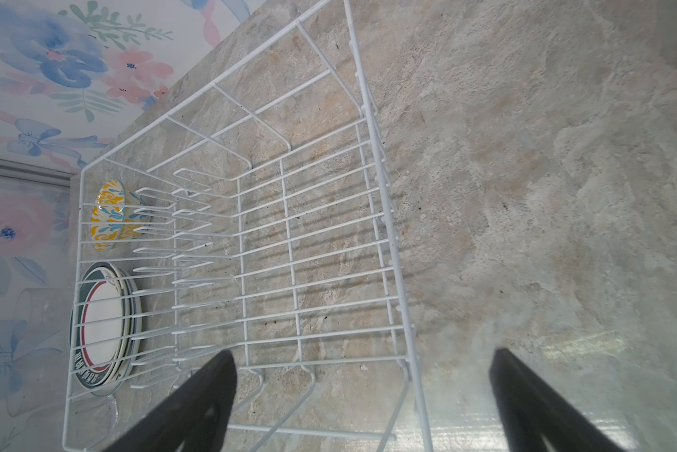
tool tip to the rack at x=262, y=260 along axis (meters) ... 0.239
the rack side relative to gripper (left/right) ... left
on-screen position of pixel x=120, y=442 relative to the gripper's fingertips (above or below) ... below
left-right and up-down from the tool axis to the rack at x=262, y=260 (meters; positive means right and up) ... -0.133, -0.132
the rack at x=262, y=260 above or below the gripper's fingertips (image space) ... above
